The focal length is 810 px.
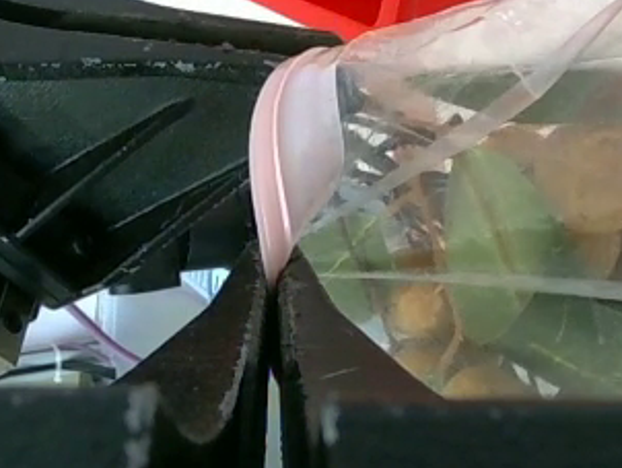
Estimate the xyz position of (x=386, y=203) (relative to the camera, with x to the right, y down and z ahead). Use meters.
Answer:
(0.014, -0.007, 0.158)

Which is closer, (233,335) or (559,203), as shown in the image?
(233,335)

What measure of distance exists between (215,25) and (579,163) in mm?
84

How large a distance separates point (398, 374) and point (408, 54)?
0.092 m

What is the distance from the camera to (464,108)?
166 millimetres

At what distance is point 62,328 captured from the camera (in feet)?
2.836

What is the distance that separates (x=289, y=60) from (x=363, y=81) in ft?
0.054

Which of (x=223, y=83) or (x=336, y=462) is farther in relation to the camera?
(x=223, y=83)

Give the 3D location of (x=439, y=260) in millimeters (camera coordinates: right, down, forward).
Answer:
(25, 4, 162)

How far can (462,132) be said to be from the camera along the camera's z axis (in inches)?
6.48

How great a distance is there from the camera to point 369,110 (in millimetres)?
158

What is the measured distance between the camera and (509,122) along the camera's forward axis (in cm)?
16.9

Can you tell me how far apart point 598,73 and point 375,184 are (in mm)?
62

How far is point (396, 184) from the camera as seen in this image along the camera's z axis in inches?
6.24

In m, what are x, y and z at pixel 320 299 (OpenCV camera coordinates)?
(0.001, 0.009, 0.120)

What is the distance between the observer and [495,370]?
0.542 ft

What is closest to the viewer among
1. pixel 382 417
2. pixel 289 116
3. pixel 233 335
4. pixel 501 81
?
pixel 382 417

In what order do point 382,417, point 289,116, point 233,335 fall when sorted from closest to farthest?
point 382,417, point 233,335, point 289,116

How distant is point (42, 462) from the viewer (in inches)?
1.28

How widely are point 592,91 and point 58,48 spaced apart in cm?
11.5

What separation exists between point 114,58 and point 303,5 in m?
0.298

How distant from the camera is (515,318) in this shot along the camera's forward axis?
16.7 cm
